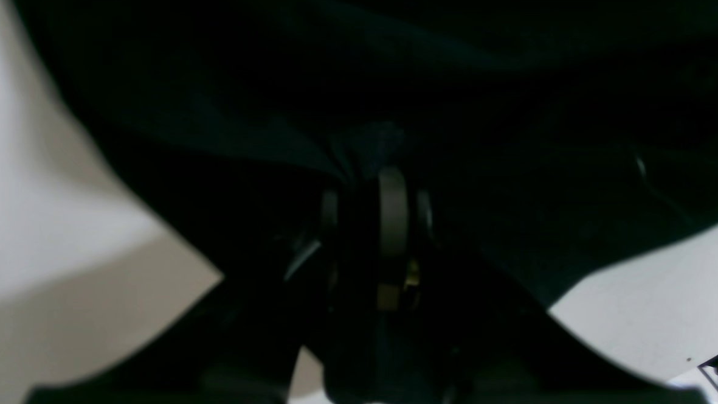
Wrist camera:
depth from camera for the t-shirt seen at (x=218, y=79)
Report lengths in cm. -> About 12.1 cm.
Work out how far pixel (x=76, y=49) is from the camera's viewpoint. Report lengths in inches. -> About 4.5 in.
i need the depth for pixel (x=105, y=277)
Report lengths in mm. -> About 153 mm.
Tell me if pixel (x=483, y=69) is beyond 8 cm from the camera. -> Yes.
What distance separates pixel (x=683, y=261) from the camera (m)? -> About 0.147 m.
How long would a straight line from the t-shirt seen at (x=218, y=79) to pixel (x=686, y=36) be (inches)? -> About 6.8 in.
